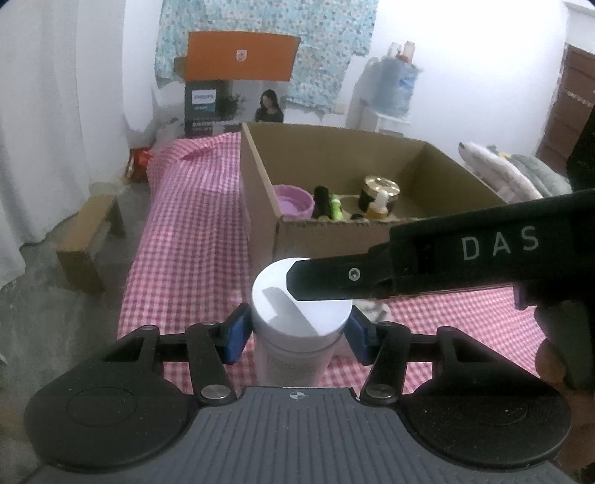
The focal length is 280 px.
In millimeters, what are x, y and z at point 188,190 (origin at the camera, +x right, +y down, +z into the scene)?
(-158, -80, 373)

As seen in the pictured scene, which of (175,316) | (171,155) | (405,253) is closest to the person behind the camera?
(405,253)

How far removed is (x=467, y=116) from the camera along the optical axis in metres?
1.799

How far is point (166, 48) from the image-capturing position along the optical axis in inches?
48.23

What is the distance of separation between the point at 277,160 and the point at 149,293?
232 mm

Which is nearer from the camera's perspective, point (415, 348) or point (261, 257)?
point (415, 348)

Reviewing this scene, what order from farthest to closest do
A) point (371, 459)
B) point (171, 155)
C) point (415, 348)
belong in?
point (171, 155)
point (415, 348)
point (371, 459)

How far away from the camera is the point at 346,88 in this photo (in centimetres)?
164.2

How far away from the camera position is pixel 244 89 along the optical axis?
3.239ft

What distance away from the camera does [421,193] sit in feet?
1.453

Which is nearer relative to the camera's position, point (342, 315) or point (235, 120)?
point (342, 315)

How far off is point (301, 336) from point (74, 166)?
1320 mm

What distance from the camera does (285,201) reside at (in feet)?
1.248

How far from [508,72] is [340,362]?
2692 millimetres

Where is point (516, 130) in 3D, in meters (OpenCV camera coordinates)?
(2.089, -1.112, 1.896)

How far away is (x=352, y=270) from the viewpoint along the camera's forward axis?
9.6cm

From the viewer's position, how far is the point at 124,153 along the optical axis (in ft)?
3.707

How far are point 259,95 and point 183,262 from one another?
3.219 ft

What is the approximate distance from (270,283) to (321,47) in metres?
1.809

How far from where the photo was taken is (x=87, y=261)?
0.638 m

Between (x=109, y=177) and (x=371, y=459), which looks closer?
(x=371, y=459)

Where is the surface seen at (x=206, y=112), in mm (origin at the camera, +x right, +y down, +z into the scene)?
(-376, -542, 1001)

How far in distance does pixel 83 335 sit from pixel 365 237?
821 millimetres
